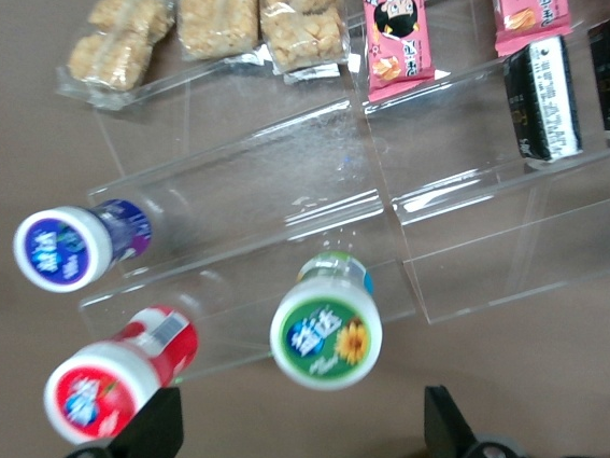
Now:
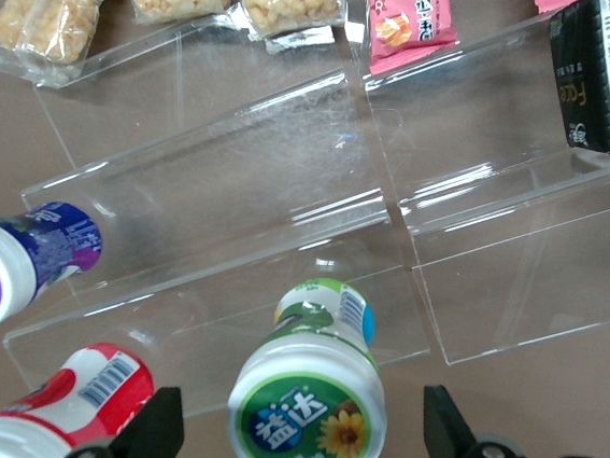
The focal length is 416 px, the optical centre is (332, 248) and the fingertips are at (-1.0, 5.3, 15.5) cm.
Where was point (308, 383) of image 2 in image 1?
[329, 303]
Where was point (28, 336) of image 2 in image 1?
[98, 303]
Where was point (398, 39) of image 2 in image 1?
[390, 75]
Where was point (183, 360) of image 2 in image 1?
[223, 319]
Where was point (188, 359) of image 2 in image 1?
[227, 318]
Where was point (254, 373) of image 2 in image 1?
[290, 300]
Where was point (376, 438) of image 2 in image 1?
[374, 345]
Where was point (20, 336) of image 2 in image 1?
[92, 303]
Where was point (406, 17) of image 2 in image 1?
[396, 59]
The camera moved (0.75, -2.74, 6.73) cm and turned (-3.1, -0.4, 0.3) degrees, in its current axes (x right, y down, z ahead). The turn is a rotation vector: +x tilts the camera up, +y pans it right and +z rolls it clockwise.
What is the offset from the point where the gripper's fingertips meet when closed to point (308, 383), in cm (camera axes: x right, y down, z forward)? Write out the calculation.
Match in image 1: (329, 303)
Lens distortion: small
Corrected for the turn = (329, 303) rotated by (3.1, 0.4, -0.3) degrees = (332, 280)
Parallax in y = 280 - 383 = -103 px
Pixels from centre = 280 - 248 = 32 px
Depth = (focal length * move down - pixels from centre * move ahead) / parallax = (416 * (-2.74) - 32 * 6.73) / (-103) = (-1139.84 - 215.36) / (-103) = -1355.2 / (-103) = 13.2 cm
Right of the camera = (x - centre x) * depth / focal length = (308 - 332) * 13.2 / 416 = -0.8 cm
Down from the camera = (y - centre y) * depth / focal length = (383 - 248) * 13.2 / 416 = 4.3 cm
Offset = (right, down, depth) - fingertips = (-0.8, 4.3, 13.2) - (-1.0, 5.3, 15.5) = (0.2, -1.0, -2.3) cm
Between the fingers? maybe
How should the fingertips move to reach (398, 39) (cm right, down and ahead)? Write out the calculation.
Match in image 1: (390, 75)
Lens distortion: small
Corrected for the turn = (390, 75) rotated by (3.1, 0.4, -0.3) degrees = (393, 47)
Parallax in y = 47 - 39 = 8 px, too small to triangulate
Depth ≈ 25.8 cm
Right of the camera = (x - centre x) * depth / focal length = (398 - 332) * 25.8 / 416 = 4.1 cm
Down from the camera = (y - centre y) * depth / focal length = (39 - 248) * 25.8 / 416 = -13.0 cm
Offset = (right, down, depth) - fingertips = (4.1, -13.0, 25.8) - (-1.0, 5.3, 15.5) = (5.1, -18.3, 10.3) cm
Between the fingers? no
